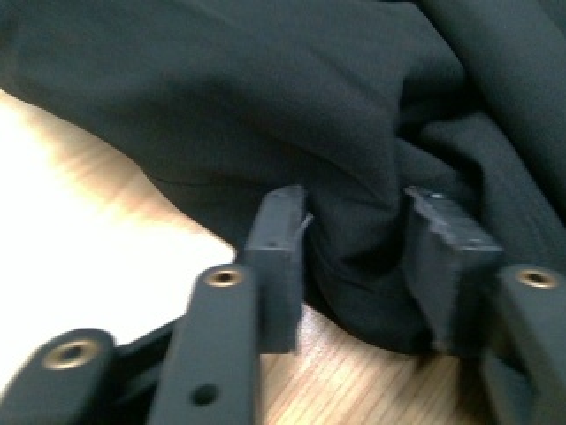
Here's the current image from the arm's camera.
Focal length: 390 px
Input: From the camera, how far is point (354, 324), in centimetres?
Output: It's 9 cm away.
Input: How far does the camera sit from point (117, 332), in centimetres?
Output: Maybe 11 cm.
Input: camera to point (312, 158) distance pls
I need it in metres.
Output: Roughly 0.09 m.
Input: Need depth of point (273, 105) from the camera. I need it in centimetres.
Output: That's 9 cm.
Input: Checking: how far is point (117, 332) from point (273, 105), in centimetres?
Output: About 7 cm.
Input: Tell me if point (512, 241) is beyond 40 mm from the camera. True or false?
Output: true
